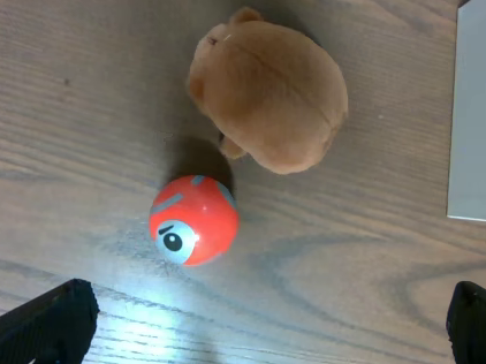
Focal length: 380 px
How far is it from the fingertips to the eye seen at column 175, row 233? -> 0.139 metres
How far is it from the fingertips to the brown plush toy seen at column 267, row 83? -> 0.147 metres
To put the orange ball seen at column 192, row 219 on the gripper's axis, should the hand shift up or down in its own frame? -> down
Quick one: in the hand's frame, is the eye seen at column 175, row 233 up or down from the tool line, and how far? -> down: 0.061 metres
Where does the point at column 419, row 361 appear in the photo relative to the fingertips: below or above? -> below
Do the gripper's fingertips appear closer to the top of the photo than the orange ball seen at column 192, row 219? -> no
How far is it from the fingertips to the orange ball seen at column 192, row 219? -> 0.135 metres
